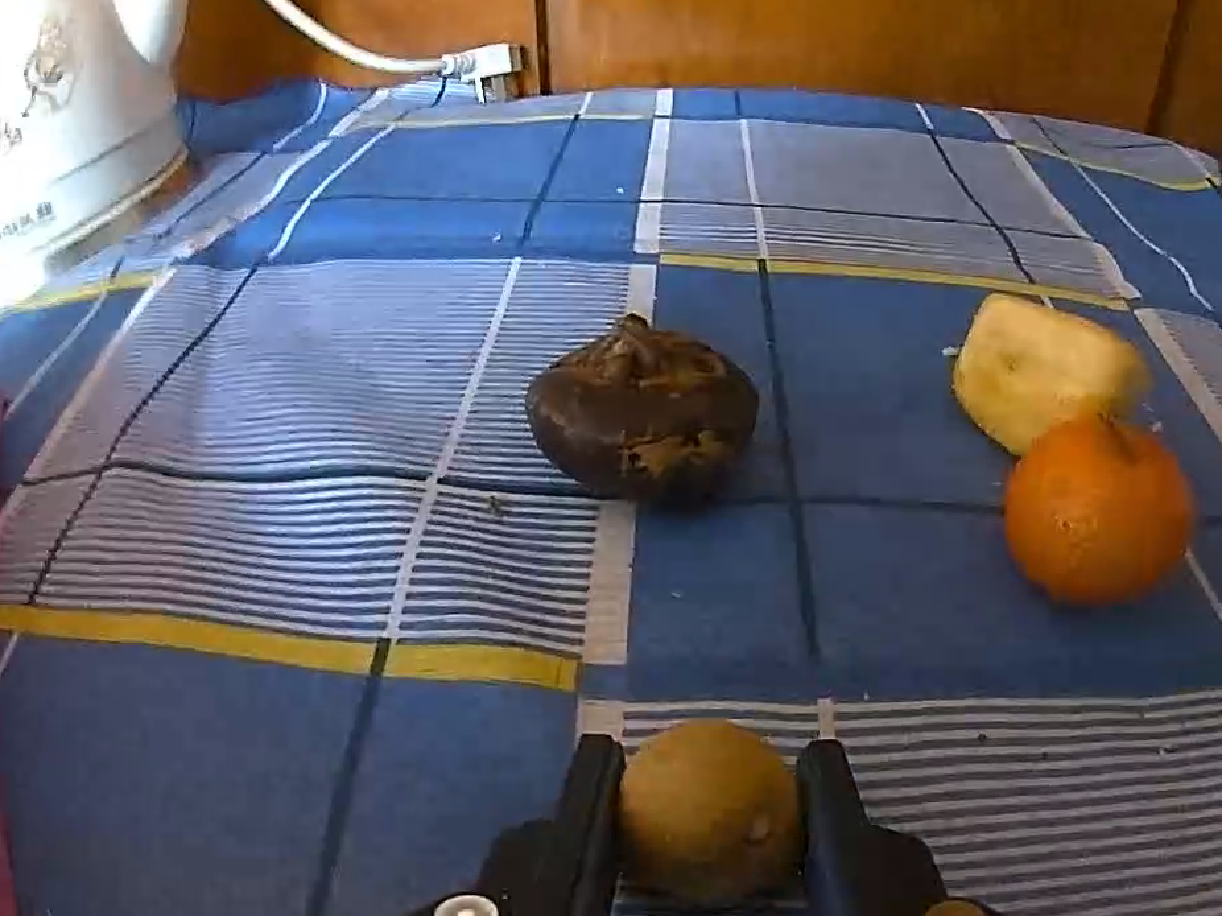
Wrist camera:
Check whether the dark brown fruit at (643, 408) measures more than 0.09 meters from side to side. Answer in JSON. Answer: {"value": false}
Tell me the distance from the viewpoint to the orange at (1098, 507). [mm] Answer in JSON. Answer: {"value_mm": 137}
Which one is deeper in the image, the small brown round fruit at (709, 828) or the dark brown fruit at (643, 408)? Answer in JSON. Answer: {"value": "dark brown fruit"}
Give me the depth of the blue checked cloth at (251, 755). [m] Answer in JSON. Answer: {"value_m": 0.120}
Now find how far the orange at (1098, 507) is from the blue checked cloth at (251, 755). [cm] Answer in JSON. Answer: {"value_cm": 15.7}
